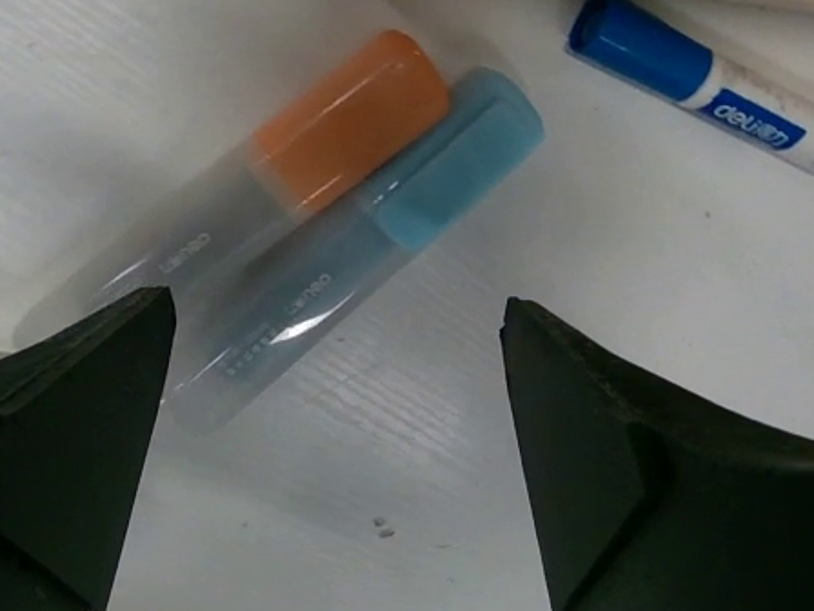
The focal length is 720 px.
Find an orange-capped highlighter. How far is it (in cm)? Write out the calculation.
Pixel: (387, 95)
Endpoints: (202, 174), (262, 251)
Apparent size = √((262 − 202)² + (251 − 174)²) = 98 px
True size ≈ 2.3 cm
Distance from the camera = focal length × true size ÷ apparent size = 720 × 2.3 ÷ 98 = 16.9 cm
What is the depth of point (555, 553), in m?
0.11
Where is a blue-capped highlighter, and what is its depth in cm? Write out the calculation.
Pixel: (344, 255)
Endpoints: (170, 408), (522, 93)
Apparent size = √((522 − 170)² + (408 − 93)²) = 472 px
True size ≈ 12.1 cm
Distance from the camera = focal length × true size ÷ apparent size = 720 × 12.1 ÷ 472 = 18.5 cm
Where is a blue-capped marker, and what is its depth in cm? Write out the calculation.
Pixel: (618, 37)
Endpoints: (751, 142), (780, 88)
Apparent size = √((780 − 751)² + (142 − 88)²) = 61 px
True size ≈ 1.4 cm
Distance from the camera = focal length × true size ÷ apparent size = 720 × 1.4 ÷ 61 = 16.5 cm
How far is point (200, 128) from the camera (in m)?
0.17
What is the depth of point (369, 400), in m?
0.20
